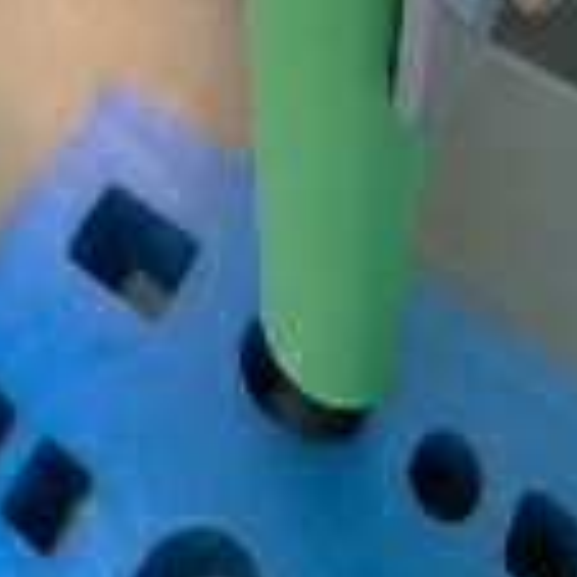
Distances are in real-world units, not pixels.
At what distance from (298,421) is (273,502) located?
0.059 metres

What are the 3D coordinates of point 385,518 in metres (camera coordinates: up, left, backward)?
(-0.052, -0.030, -0.251)

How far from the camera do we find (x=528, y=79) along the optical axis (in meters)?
0.375

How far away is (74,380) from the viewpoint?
0.270m

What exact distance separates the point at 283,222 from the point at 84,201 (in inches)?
5.48

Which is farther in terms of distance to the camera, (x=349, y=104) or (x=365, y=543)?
(x=365, y=543)

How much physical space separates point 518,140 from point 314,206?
222mm

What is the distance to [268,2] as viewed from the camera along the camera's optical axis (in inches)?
5.33

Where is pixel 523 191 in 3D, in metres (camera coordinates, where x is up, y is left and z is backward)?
(0.033, -0.104, -0.352)

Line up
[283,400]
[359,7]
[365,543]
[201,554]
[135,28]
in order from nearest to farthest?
[359,7]
[365,543]
[201,554]
[283,400]
[135,28]

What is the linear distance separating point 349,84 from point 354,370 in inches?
3.45

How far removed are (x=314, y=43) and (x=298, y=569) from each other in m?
0.146

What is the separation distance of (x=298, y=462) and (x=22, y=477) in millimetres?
88

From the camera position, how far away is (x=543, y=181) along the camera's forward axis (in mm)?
354

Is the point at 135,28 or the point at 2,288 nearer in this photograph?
the point at 2,288

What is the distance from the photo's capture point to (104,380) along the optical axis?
27.0 cm

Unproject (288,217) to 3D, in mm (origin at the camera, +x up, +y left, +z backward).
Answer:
(12, 0, -175)

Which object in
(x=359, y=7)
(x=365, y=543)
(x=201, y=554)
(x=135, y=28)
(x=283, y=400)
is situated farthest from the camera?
(x=135, y=28)

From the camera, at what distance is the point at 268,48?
144mm

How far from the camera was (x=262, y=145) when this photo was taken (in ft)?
0.548

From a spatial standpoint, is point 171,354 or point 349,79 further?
point 171,354

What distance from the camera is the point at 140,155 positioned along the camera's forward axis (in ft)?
0.992

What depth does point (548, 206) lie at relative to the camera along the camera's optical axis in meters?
0.349
